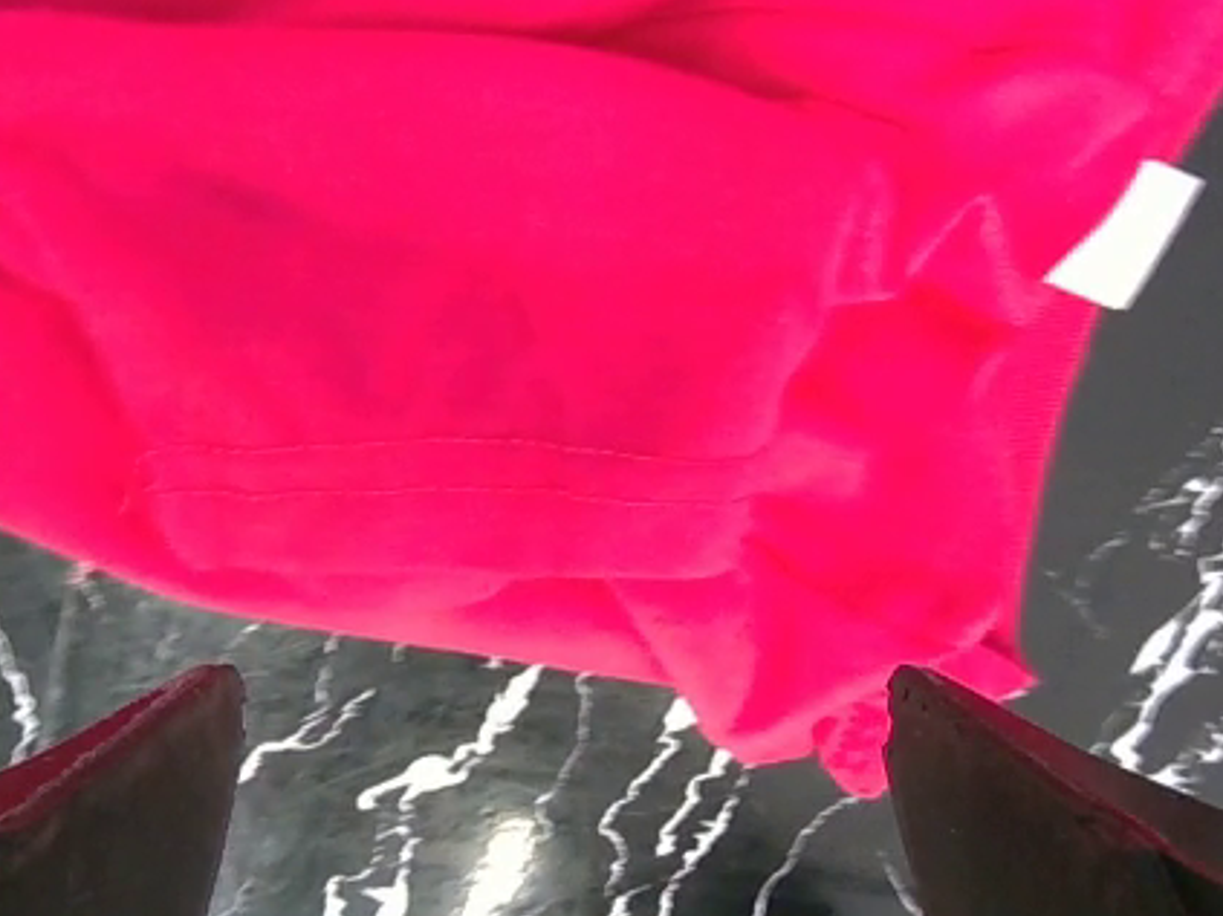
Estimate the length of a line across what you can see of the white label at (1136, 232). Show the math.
True size ~ 2.7 cm
Opposite edges: (1083, 296), (1185, 175)
Size in the image = sqrt((1185 - 1083)**2 + (296 - 175)**2) = 158 px
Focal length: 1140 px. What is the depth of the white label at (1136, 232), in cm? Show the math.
Depth = focal length * true size / size in the image = 1140 * 2.7 / 158 = 19.5 cm
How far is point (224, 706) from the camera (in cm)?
14.3
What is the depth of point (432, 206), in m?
0.15
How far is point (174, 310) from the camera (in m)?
0.14
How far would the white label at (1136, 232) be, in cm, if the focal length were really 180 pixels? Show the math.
Depth = focal length * true size / size in the image = 180 * 2.7 / 158 = 3.1 cm
